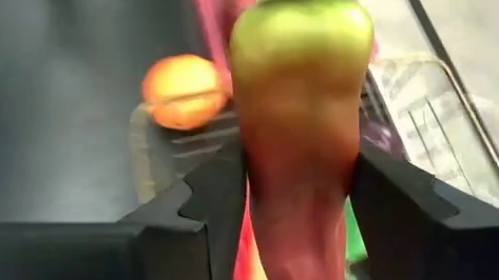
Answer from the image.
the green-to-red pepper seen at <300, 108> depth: 86 mm
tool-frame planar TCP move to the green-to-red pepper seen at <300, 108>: 3 mm to the left, 22 mm up
